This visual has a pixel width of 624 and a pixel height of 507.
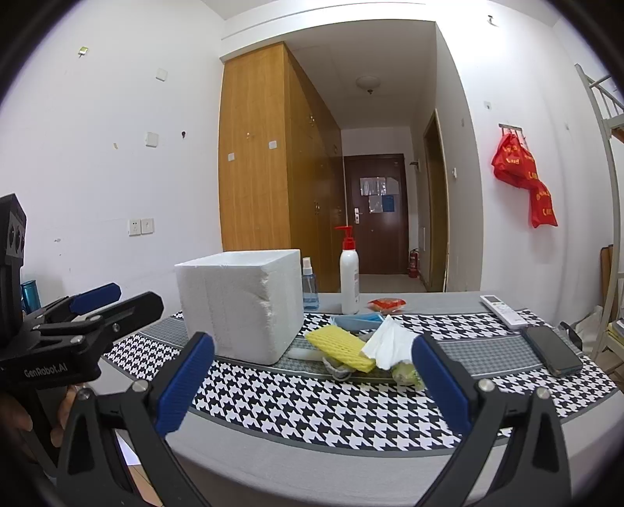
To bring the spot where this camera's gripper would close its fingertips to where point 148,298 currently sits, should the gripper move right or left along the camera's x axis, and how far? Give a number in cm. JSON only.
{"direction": "left", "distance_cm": 10.0}

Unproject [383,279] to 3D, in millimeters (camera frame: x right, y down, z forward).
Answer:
(1140, 216, 3689)

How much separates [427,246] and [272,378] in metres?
3.070

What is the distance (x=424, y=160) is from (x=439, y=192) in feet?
1.713

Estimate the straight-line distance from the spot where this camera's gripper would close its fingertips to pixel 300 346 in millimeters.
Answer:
295

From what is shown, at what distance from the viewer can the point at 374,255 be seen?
395.3 centimetres

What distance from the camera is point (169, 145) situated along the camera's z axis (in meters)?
1.180

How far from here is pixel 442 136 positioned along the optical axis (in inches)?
67.52

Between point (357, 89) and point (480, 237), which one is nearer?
point (480, 237)

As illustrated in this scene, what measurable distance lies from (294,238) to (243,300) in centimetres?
138.9

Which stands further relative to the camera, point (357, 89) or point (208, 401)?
point (357, 89)

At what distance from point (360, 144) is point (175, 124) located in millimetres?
3225

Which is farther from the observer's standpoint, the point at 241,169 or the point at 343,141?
the point at 343,141

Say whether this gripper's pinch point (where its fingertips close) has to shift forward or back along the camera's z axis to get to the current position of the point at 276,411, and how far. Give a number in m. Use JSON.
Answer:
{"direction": "forward", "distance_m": 0.115}

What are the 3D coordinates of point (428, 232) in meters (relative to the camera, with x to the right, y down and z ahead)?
(1.496, -0.428, 2.807)

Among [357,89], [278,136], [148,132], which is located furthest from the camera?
[357,89]

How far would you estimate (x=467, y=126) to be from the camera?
113.4 cm

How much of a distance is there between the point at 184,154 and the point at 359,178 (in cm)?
305.0

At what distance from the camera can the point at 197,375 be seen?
0.281 ft

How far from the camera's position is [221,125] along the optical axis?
1.604 metres

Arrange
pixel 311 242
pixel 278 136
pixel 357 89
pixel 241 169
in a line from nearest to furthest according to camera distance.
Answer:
pixel 278 136
pixel 241 169
pixel 311 242
pixel 357 89

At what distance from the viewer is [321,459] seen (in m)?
0.172

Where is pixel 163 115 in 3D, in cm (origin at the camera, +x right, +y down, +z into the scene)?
(-93.6, -94.1, 106.2)

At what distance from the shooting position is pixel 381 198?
3.738 m

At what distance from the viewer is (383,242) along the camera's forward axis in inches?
152.30

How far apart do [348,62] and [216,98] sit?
132.1 centimetres

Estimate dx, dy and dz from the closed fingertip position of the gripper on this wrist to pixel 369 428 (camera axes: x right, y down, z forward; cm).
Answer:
(6.0, 13.8, 7.9)
